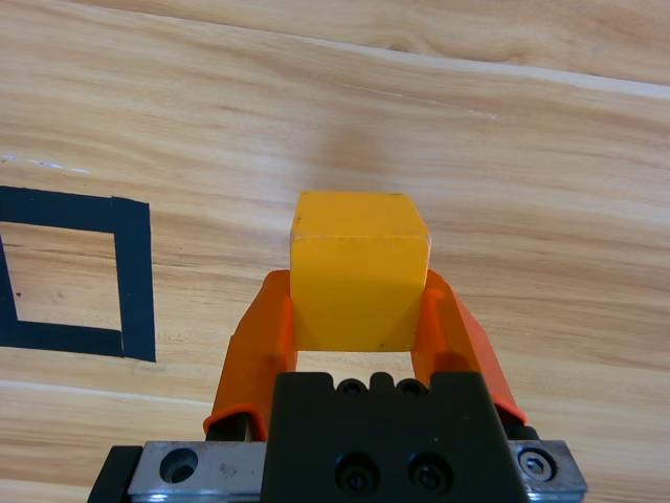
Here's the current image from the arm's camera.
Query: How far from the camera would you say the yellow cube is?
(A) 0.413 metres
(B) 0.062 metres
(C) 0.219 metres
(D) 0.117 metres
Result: D
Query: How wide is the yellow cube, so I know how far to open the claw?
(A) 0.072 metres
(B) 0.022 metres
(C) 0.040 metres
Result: C
